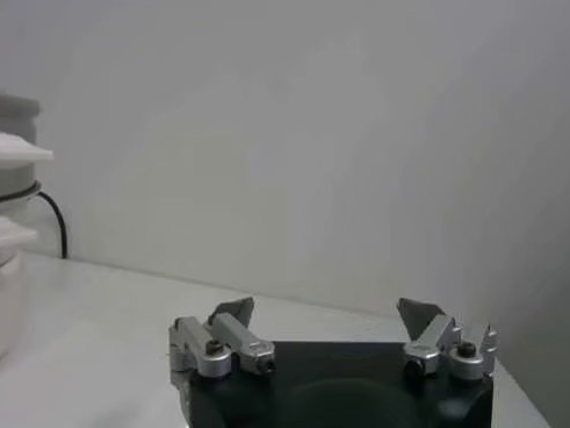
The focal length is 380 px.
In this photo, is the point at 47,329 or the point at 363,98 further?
the point at 363,98

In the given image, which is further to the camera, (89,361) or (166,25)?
(166,25)

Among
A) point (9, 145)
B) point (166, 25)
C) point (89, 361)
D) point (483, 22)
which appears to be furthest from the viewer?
point (166, 25)

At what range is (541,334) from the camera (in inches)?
19.06

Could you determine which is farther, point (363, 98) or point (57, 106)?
point (57, 106)

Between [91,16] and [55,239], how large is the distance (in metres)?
0.334

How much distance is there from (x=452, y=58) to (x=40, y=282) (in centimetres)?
60.5

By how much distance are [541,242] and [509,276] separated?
0.194ft

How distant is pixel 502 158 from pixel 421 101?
0.124 metres

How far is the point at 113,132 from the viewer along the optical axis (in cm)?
57.4

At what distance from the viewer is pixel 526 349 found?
49.1 cm

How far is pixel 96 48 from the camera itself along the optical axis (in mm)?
563

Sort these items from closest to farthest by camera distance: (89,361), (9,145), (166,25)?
(9,145) → (89,361) → (166,25)

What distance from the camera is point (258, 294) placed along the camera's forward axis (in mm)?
558

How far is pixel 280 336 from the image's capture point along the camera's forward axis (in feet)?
1.491

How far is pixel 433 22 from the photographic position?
1.500ft

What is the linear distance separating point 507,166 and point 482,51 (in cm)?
14.5

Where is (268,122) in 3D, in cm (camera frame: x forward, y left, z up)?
(52.2, 2.1, 12.4)

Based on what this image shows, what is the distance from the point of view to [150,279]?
0.572 m

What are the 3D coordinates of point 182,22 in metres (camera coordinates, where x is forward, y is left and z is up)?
(0.533, 0.140, 0.263)

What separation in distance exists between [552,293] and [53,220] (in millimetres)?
725

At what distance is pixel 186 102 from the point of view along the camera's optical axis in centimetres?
54.9

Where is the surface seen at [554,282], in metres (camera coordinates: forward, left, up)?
(0.471, -0.353, -0.089)
